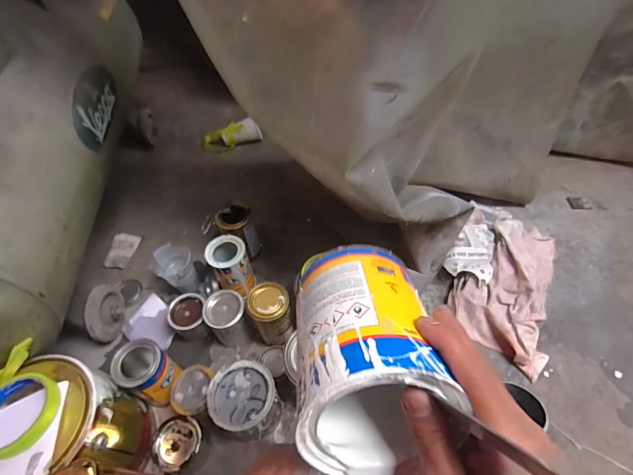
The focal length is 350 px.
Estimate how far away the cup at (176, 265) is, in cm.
72.8
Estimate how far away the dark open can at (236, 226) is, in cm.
76.3
